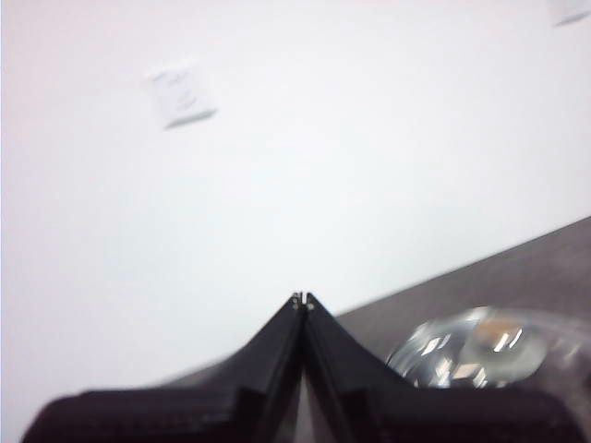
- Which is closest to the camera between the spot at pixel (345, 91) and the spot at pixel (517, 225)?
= spot at pixel (345, 91)
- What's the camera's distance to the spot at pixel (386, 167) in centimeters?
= 87.5
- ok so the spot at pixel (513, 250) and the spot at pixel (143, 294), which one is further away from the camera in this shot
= spot at pixel (513, 250)
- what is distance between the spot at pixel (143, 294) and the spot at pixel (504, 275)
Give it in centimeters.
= 70.5
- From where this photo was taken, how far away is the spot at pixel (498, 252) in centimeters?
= 95.4
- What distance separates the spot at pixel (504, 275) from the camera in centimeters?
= 84.5
